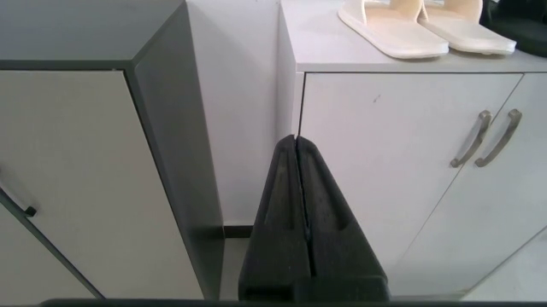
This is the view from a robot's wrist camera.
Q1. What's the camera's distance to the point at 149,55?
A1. 31.9 cm

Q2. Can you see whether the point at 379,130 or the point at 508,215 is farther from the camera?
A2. the point at 508,215

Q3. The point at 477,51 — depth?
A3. 26.6 cm

